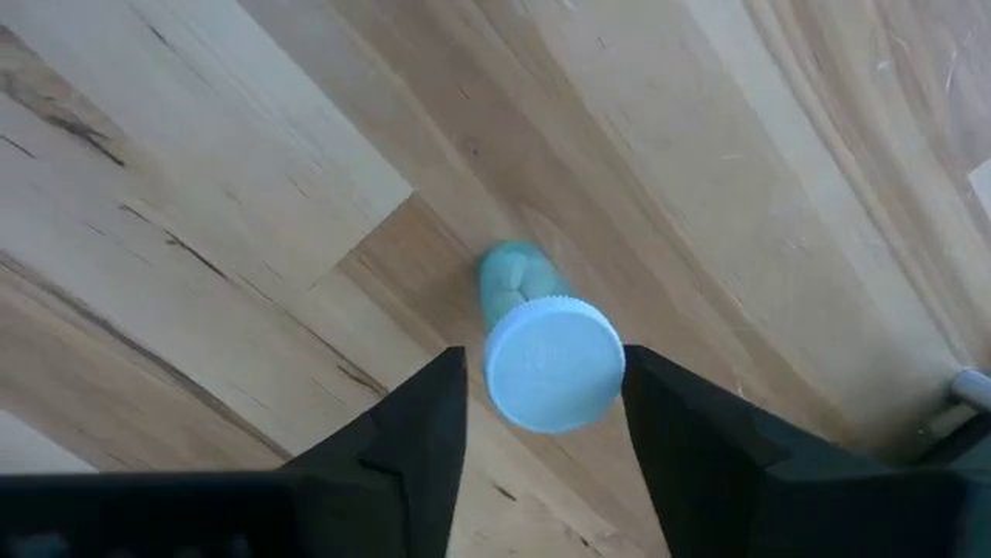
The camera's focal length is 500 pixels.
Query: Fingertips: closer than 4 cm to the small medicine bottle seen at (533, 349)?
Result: Yes.
